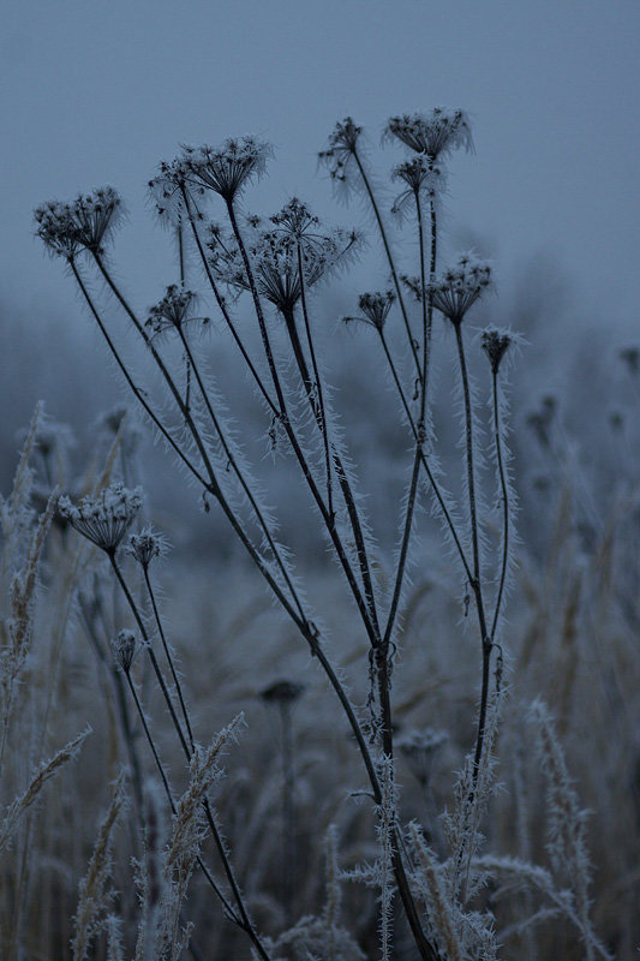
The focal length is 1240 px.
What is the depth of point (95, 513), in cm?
88.8
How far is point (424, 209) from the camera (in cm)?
93.8
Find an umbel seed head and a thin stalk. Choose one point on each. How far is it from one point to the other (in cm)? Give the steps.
Umbel seed head: pixel (432, 131), depth: about 91.5 cm
Thin stalk: pixel (476, 550), depth: about 91.3 cm
Difference in the image plane: about 31.1 cm
Depth difference = 91.5 - 91.3 = 0.2 cm
Distance = sqrt(difference in the image plane^2 + depth difference^2) = sqrt(31.1^2 + 0.2^2) = 31.1 cm
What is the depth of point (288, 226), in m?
0.874
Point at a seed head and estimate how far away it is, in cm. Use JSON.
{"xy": [282, 255], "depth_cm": 87.0}
